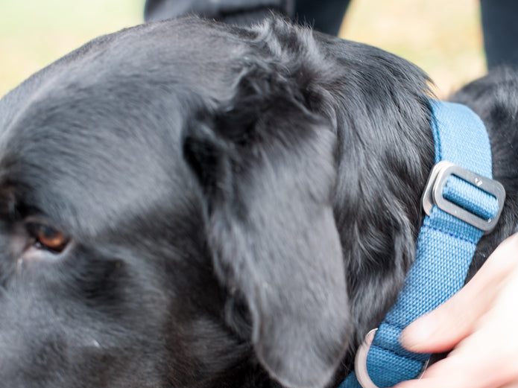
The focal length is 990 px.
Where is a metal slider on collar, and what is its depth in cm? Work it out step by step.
Location: (455, 208)
Edges: (427, 181), (500, 211)
Size in the image = √((500 - 427)² + (211 - 181)²) = 79 px
Actual size ≈ 3.8 cm
Depth = focal length · actual size / size in the image = 990 · 3.8 / 79 = 47.6 cm
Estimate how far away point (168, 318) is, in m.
0.48
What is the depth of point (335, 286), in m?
0.44
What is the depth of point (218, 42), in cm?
48.9
